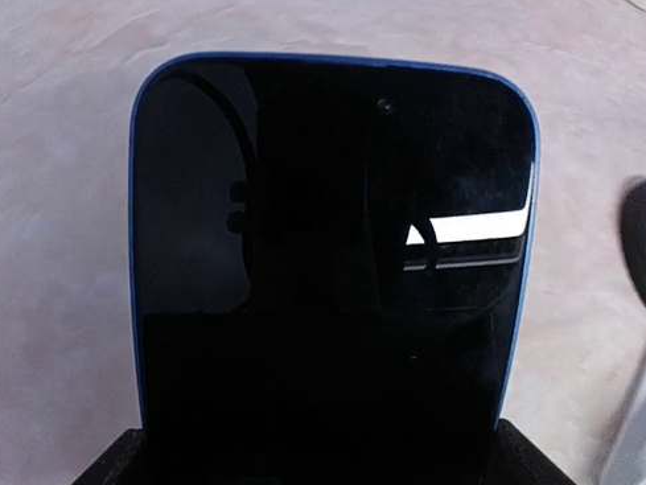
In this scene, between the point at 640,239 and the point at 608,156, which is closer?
the point at 640,239

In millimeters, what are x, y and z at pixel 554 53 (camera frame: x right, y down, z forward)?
(188, -150, 324)

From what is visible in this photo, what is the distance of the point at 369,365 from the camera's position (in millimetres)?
83

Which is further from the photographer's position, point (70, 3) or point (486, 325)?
point (70, 3)

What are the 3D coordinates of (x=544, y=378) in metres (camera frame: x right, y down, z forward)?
(0.117, 0.072, 0.221)

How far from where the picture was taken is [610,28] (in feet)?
1.232

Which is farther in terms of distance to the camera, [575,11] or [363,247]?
[575,11]

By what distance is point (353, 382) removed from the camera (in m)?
0.083

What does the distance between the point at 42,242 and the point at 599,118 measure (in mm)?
375

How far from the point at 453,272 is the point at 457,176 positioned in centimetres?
1.7

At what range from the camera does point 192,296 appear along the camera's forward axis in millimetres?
80

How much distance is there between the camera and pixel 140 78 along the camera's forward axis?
0.224 meters

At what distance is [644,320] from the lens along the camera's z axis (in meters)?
0.253

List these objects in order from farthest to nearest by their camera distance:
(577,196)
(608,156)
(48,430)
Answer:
(608,156) → (577,196) → (48,430)

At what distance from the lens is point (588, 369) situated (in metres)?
0.229

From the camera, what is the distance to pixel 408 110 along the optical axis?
7.9 centimetres

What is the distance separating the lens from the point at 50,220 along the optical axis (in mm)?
188

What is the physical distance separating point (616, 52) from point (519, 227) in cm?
40.8

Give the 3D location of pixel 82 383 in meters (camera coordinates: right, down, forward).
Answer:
(-0.098, 0.059, 0.169)

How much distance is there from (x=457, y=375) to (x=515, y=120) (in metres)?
0.050

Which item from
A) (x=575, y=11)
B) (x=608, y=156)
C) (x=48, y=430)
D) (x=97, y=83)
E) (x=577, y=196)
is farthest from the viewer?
(x=575, y=11)

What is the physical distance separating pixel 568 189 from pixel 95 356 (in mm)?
282

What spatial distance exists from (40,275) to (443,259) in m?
0.175
